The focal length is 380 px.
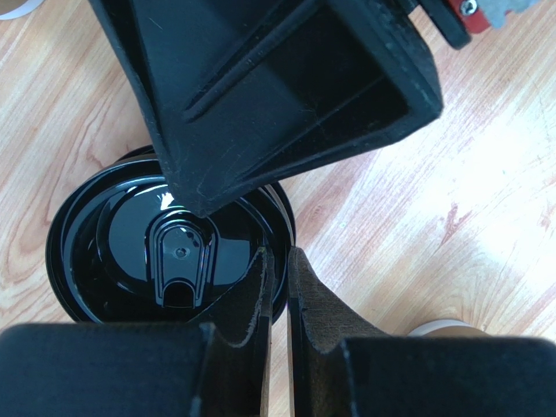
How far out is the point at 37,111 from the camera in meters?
0.182

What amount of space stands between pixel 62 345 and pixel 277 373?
76mm

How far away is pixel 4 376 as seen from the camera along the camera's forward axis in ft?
0.101

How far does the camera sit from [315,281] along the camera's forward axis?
0.354 feet

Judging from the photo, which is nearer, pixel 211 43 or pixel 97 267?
pixel 211 43

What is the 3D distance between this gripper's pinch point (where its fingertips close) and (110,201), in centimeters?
7.8

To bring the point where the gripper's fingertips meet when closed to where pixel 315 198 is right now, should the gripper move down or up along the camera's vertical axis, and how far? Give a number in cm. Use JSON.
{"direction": "up", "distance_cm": 2.6}

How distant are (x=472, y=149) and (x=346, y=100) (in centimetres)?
15.4

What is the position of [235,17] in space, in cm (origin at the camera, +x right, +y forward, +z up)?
(-0.7, 6.6, 3.4)

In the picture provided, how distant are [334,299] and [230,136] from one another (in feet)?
0.156

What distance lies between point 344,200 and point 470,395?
0.557ft

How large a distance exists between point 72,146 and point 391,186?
0.163 metres

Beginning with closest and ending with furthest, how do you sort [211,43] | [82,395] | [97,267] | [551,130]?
[82,395] → [211,43] → [97,267] → [551,130]

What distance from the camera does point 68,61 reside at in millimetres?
179

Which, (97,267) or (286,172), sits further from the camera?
(97,267)

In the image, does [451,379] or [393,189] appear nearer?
[451,379]

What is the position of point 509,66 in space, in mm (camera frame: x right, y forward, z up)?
(117, 188, 72)

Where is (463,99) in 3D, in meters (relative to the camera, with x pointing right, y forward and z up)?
(0.095, 0.190, 0.056)

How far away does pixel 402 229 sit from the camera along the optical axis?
201 millimetres

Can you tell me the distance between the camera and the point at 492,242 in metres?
0.205

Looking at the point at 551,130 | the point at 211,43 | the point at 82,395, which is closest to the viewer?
the point at 82,395

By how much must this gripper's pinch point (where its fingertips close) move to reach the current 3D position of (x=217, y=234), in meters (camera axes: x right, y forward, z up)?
(-0.028, 0.019, 0.009)

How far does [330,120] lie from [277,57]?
16 mm

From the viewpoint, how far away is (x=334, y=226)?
199 millimetres

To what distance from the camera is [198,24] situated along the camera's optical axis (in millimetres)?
69

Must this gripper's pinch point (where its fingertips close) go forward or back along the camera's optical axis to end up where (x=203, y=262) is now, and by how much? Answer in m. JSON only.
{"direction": "forward", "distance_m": 0.020}

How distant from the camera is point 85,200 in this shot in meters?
0.155
